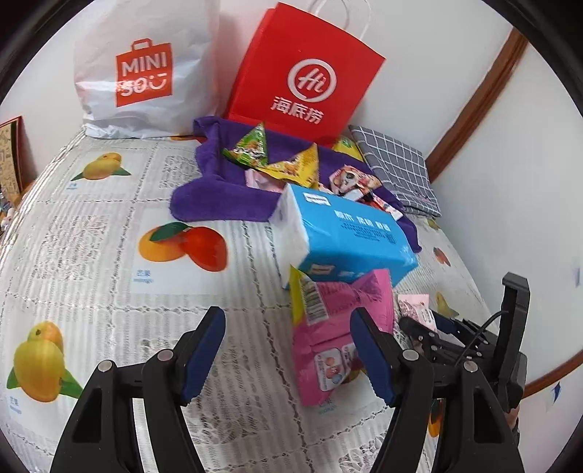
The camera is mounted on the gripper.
> I need to know: is point (318, 199) nearer the camera than the red paper bag at (302, 76) is?
Yes.
> How far are the red paper bag at (302, 76) and the magenta snack bag at (339, 328) from each other? [cm]
37.3cm.
> whether the blue tissue pack at (350, 237) is farther from the viewer than point (446, 187)
No.
> In this picture, how far from the camera is the purple towel at (219, 204)? [cm]
21.1cm.
> Checking: how far is the purple towel at (219, 204) from the blue tissue pack at (350, 237)? [cm]
12.9cm.
> Find the real distance, not the image one, between point (225, 65) and point (248, 370). [cm]
48.6cm.
> How far is the magenta snack bag at (339, 328) from where the picture was taken? [cm]
14.4cm.
> Between point (248, 370) and point (151, 201), what's closest to the camera?
Point (248, 370).
